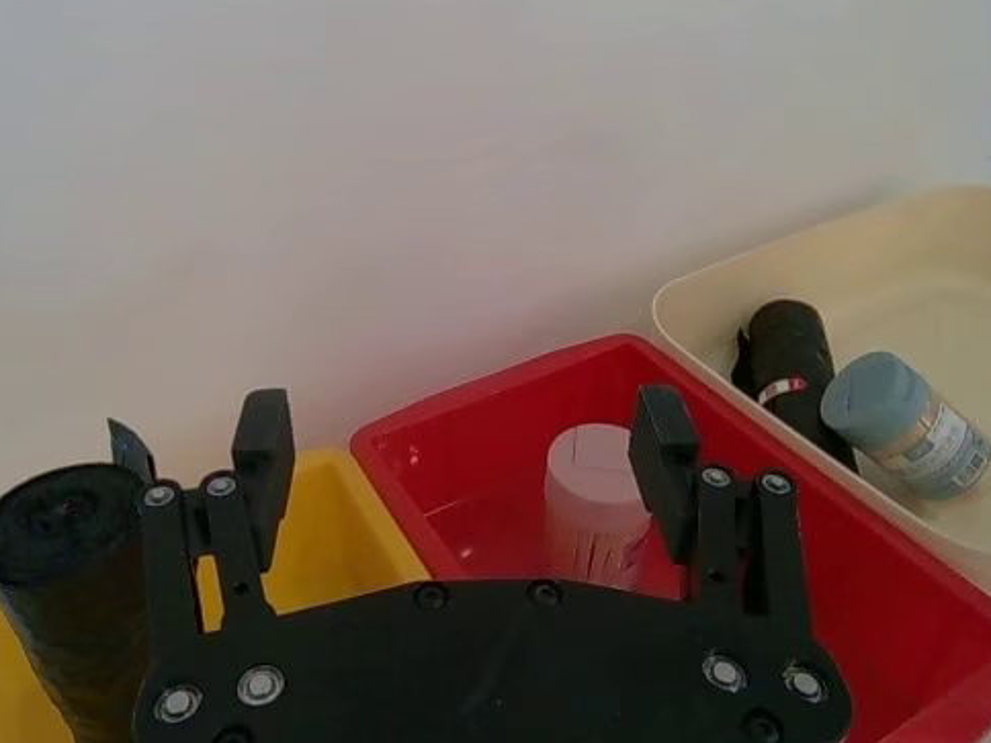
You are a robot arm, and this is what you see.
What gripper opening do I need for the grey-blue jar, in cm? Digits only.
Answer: 5.2
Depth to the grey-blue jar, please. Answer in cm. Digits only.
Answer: 43.6
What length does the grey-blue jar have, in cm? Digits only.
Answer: 10.4
